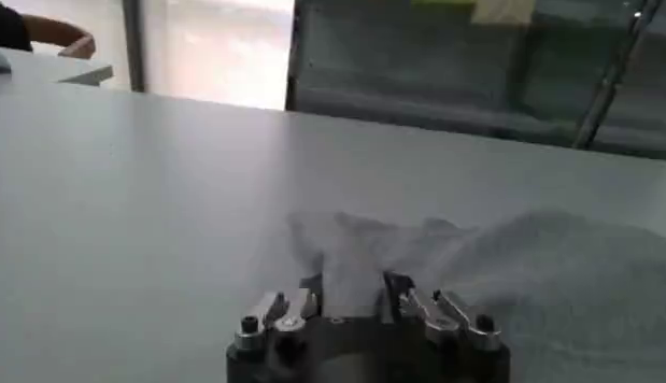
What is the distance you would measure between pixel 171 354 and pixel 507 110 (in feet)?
4.68

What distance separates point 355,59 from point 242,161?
1165mm

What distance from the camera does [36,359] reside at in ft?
0.52

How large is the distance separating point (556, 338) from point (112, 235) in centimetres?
29.3

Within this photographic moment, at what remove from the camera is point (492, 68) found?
1487 mm

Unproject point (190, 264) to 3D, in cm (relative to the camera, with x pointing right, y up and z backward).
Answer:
(-9.2, -4.7, -23.0)

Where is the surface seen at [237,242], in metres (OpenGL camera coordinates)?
(-0.069, -0.037, -0.257)

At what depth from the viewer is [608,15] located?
1073mm

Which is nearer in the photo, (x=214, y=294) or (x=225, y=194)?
(x=214, y=294)

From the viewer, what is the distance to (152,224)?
0.858ft

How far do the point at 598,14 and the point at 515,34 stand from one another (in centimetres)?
36.5

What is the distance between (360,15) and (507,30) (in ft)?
1.97

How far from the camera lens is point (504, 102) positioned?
4.803ft

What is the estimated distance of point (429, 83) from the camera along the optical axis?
4.899 ft

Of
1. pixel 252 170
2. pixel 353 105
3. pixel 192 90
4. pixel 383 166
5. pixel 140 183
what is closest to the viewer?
pixel 140 183

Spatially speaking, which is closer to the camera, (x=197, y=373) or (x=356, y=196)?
(x=197, y=373)

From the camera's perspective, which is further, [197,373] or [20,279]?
[20,279]

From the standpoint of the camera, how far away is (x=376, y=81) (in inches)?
54.10

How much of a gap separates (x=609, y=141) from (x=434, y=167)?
3.748 feet

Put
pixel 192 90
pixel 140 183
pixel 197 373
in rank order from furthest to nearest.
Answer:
pixel 192 90 > pixel 140 183 > pixel 197 373

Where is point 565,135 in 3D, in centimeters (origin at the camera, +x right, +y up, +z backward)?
(78.9, 19.1, -119.6)

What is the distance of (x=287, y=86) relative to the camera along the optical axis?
0.99 metres

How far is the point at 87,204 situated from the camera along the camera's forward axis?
0.27 metres
